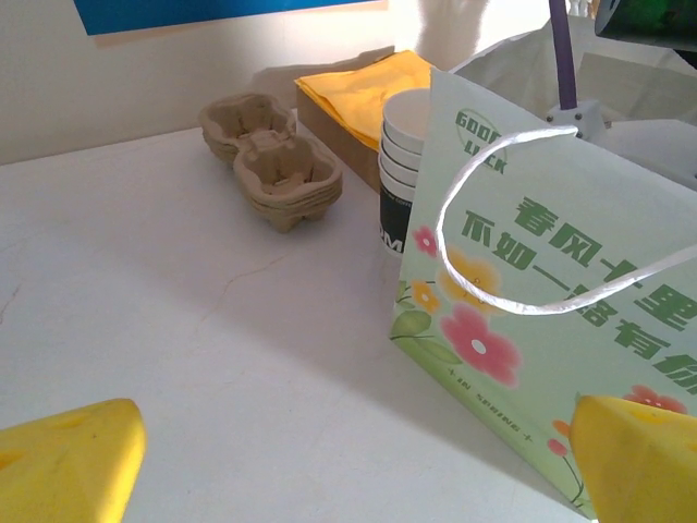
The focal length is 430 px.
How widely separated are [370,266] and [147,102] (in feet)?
1.322

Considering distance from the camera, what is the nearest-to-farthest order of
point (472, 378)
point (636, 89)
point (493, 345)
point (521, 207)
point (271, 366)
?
point (521, 207) < point (636, 89) < point (493, 345) < point (472, 378) < point (271, 366)

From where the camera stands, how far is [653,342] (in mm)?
191

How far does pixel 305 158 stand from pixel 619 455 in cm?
45.2

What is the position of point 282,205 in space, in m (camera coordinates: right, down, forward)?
(-0.066, -0.055, 0.429)

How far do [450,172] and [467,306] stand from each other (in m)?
0.098

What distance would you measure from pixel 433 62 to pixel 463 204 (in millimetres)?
608

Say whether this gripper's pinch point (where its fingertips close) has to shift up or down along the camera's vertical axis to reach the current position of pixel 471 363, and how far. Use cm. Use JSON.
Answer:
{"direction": "down", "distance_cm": 4.3}

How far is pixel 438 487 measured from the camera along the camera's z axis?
323 mm

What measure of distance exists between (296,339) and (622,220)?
29.3 cm

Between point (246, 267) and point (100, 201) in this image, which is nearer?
point (246, 267)

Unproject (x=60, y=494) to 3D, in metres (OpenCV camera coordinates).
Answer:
(-0.048, 0.038, 0.070)

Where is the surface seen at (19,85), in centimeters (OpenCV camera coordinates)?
(-40.4, -21.4, 51.8)

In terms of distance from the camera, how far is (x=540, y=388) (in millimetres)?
271

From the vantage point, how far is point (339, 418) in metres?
0.354

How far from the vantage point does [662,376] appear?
0.645 feet

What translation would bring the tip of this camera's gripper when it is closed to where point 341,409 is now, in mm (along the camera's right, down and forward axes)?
(-8, 90, 266)

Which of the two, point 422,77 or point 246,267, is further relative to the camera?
point 422,77

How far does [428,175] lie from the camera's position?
25.5 centimetres

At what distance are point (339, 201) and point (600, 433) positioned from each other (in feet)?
1.511

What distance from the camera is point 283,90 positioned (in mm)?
669

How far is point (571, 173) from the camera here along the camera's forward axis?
0.587ft

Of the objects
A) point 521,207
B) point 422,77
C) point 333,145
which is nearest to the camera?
point 521,207

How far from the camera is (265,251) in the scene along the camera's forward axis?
469 mm

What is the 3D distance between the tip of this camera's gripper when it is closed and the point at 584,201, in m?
0.144

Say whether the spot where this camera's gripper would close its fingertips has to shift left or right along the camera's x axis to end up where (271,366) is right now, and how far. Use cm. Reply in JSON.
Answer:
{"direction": "left", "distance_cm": 7.0}

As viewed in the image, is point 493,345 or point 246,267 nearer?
point 493,345
